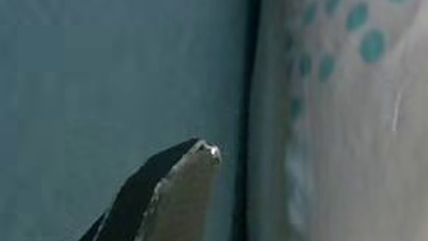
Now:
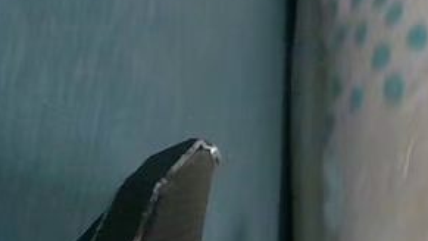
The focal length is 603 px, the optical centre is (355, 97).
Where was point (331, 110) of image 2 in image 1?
[300, 95]
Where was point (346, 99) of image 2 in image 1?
[315, 71]
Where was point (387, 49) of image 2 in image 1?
[364, 7]
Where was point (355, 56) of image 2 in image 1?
[327, 27]
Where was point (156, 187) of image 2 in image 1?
on the gripper
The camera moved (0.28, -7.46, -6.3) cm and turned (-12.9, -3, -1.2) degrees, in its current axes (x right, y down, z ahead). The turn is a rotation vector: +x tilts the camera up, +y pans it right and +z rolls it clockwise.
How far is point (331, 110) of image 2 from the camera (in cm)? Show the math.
Match in image 1: (300, 95)
Lens distortion: small
Without the rotation = (300, 95) rotated by (12.9, 3, 1.2) degrees = (332, -44)
Disparity in y = -44 − 110 = -154 px
Pixels from centre = -44 − 97 = -141 px
Depth = (focal length × move down − pixels from centre × move ahead) ÷ disparity = (603 × (-7.46) − (-141) × (-6.3)) ÷ (-154) = (-4498.38 − 888.3) ÷ (-154) = -5386.68 ÷ (-154) = 35.0 cm
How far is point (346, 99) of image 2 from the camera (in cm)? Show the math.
Match in image 1: (315, 71)
Lens distortion: small
Without the rotation = (315, 71) rotated by (12.9, 3, 1.2) degrees = (348, -69)
Disparity in y = -69 − 99 = -168 px
Pixels from centre = -69 − 97 = -166 px
Depth = (focal length × move down − pixels from centre × move ahead) ÷ disparity = (603 × (-7.46) − (-166) × (-6.3)) ÷ (-168) = (-4498.38 − 1045.8) ÷ (-168) = -5544.18 ÷ (-168) = 33.0 cm
